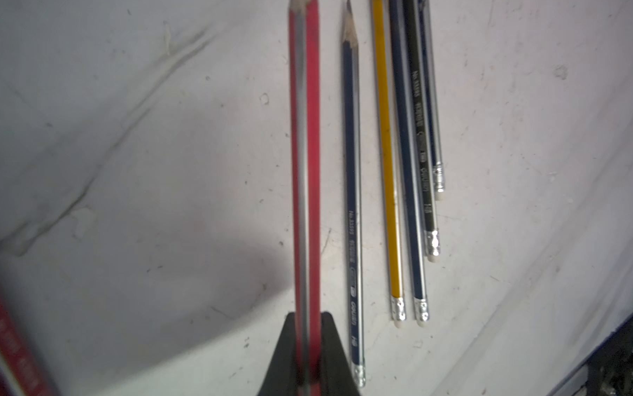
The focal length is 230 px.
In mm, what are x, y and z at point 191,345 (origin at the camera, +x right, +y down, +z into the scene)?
(-54, 59, 102)

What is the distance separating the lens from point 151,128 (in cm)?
8.4

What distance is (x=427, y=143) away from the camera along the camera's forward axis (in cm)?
12.6

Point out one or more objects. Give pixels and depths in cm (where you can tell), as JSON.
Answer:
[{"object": "red pencil", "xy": [310, 130]}, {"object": "blue pencil", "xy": [352, 203], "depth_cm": 11.9}]

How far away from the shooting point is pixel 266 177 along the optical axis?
0.102 meters

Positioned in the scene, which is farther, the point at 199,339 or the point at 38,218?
the point at 199,339

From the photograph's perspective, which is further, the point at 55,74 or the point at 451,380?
the point at 451,380

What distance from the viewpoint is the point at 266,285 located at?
0.362 ft

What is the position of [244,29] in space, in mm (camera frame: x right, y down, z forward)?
(-28, -61, 90)

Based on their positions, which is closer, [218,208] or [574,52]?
[218,208]

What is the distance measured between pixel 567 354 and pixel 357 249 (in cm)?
29.0

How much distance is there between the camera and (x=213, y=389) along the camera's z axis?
0.109 m

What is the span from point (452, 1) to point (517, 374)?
278mm

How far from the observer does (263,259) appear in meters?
0.108

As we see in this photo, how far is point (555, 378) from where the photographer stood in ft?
0.804

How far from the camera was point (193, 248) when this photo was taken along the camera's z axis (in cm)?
9.6

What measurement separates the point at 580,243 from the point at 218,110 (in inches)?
12.51

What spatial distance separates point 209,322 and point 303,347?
5.7cm
